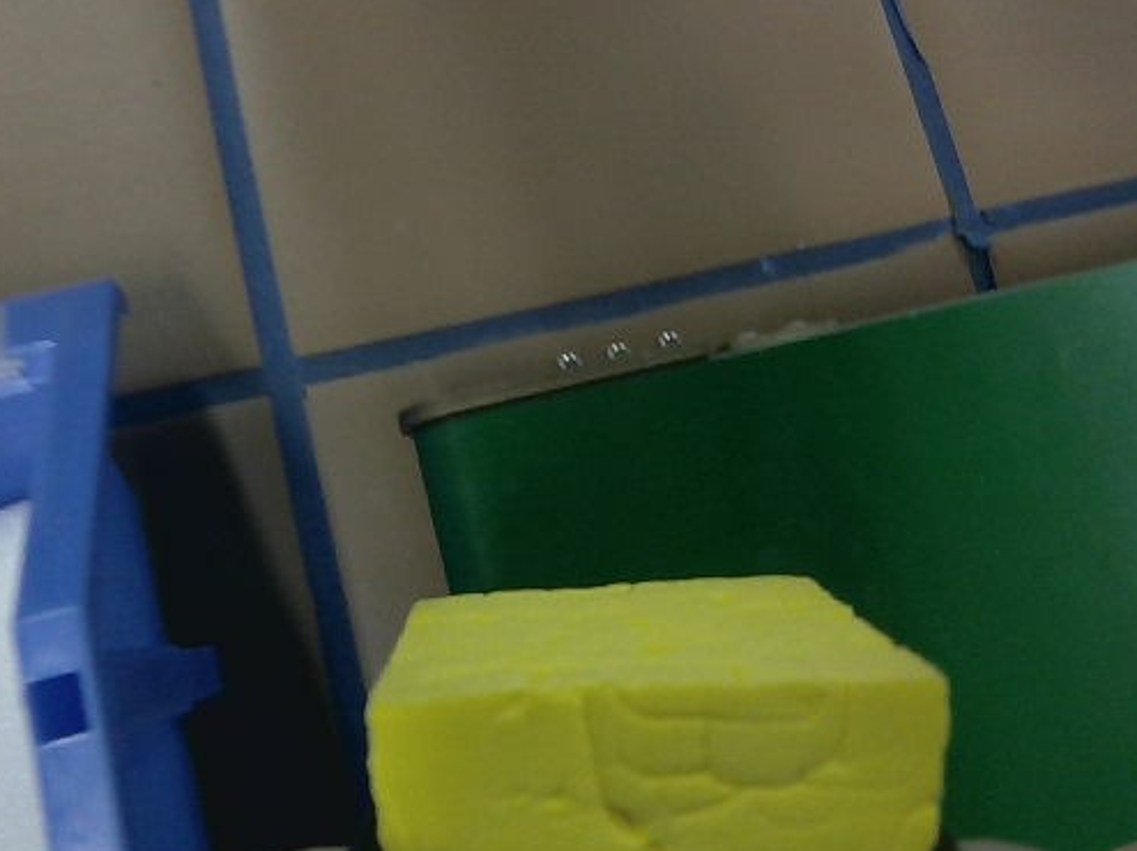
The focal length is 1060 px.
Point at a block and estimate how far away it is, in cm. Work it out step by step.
Pixel: (627, 769)
Endpoints: (371, 765), (942, 765)
Size in the image = 942 - 371 = 571 px
True size ≈ 5.8 cm
Depth = focal length × true size / size in the image = 1060 × 5.8 / 571 = 10.8 cm
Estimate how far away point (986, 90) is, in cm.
38.8
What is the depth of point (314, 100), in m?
0.352
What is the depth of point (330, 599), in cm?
31.9
